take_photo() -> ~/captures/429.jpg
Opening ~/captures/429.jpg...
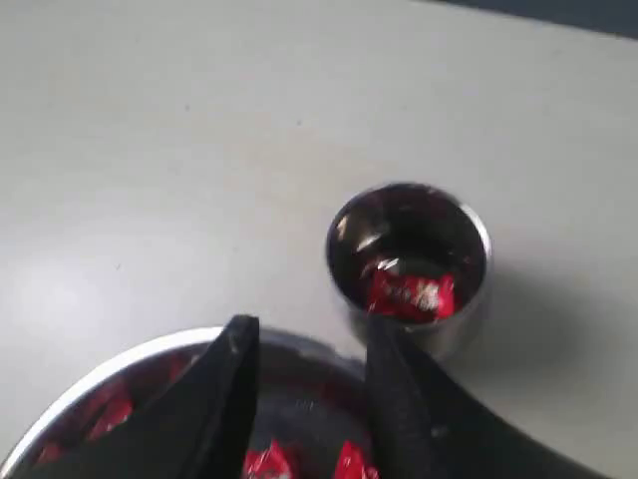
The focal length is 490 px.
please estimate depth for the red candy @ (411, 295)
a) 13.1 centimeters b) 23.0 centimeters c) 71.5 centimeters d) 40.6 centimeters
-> b
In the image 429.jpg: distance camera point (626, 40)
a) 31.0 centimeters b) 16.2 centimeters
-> a
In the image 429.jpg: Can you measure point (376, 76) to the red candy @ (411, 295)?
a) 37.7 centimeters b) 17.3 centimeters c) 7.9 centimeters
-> b
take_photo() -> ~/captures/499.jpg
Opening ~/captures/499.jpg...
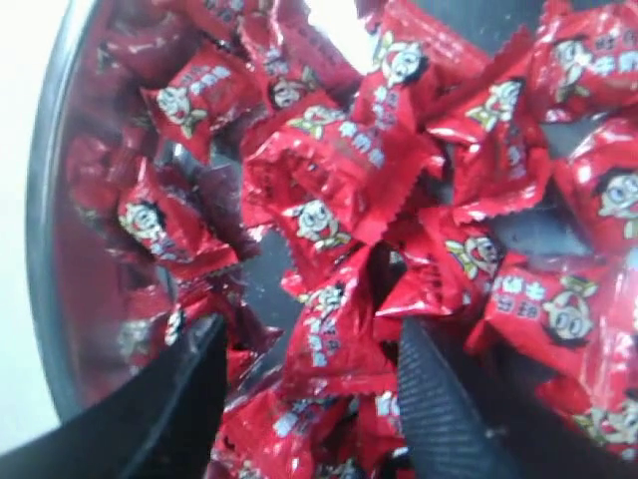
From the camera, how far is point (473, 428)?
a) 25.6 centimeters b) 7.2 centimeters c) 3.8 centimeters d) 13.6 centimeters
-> b
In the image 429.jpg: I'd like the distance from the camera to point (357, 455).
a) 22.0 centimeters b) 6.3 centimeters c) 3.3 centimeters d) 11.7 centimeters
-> a
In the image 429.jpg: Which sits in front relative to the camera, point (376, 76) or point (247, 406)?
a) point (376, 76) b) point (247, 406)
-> b
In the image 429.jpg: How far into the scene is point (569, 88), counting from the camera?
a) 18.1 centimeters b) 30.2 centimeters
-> b
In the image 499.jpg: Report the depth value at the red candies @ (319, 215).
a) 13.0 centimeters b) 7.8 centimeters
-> a
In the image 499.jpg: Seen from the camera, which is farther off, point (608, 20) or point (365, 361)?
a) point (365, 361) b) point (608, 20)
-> a
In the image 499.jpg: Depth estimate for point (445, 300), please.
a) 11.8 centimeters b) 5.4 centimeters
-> a
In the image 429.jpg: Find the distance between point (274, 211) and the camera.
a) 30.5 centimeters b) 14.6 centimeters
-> a
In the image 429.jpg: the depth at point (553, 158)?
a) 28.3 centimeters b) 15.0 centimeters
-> a
